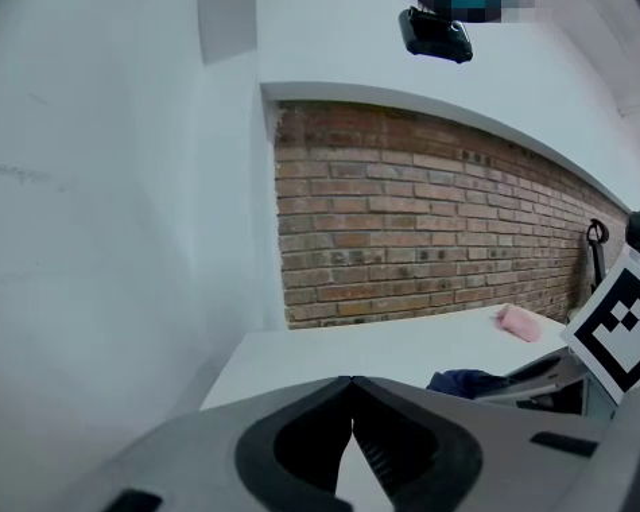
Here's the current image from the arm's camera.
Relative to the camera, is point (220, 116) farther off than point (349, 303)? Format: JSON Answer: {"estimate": false}
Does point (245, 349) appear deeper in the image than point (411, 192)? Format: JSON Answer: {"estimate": false}
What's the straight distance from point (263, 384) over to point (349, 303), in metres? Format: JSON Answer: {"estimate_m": 0.45}
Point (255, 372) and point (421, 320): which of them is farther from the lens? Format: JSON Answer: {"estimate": "point (421, 320)"}
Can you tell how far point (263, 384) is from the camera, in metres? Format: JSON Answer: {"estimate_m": 0.27}
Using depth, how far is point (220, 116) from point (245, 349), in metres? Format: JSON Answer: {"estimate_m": 0.53}
